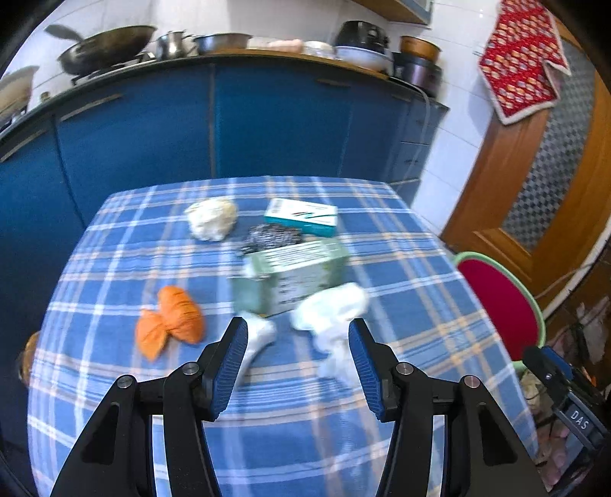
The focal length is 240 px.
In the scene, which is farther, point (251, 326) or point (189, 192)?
point (189, 192)

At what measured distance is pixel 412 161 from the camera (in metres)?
1.108

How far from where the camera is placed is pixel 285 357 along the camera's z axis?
0.606 feet

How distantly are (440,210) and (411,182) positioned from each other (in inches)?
10.39

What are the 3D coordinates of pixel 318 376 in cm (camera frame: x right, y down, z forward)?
(1.4, 9.3, 17.5)

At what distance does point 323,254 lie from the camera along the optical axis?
196 millimetres

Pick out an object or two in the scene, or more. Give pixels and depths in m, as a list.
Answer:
- green carton (294, 273): 0.186 m
- teal box (301, 215): 0.293 m
- orange wad (172, 325): 0.172 m
- dark crumpled wrapper (273, 237): 0.237 m
- blue plaid table (114, 267): 0.223 m
- cream wad (212, 220): 0.241 m

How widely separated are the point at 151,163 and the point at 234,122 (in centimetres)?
22.4

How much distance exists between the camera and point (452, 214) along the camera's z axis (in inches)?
45.78

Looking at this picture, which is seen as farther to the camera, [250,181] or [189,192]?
[250,181]

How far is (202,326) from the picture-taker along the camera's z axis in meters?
0.184

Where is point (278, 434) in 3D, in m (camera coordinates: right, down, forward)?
(-0.016, 0.126, 0.138)

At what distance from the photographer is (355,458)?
12.6 cm

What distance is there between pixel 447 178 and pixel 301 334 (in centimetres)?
139.5

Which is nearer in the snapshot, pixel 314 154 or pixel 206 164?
pixel 206 164

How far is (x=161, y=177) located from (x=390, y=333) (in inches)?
22.24

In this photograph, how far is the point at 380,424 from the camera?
146 mm

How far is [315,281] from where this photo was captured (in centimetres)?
20.3
